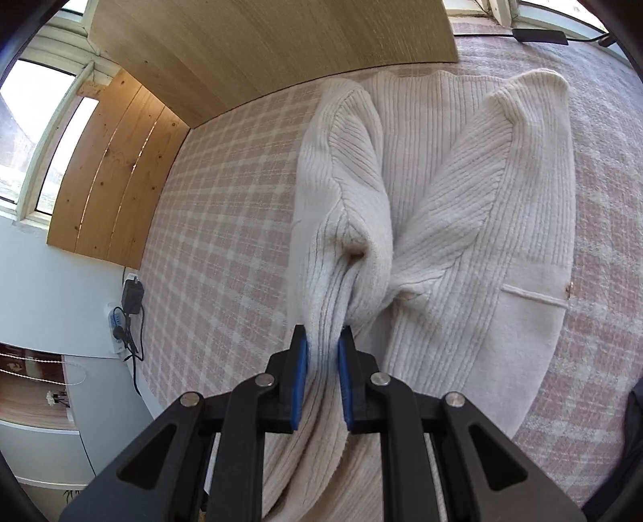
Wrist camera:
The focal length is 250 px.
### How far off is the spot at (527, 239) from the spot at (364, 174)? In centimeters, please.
about 11.0 centimetres

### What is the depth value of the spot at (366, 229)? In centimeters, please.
about 11.6 centimetres

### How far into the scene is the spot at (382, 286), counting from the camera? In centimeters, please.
about 11.7 centimetres

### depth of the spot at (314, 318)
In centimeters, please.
about 11.4 centimetres

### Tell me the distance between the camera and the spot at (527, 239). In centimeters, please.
about 10.5 centimetres

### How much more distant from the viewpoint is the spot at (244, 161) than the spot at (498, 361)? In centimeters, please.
about 17.4 centimetres

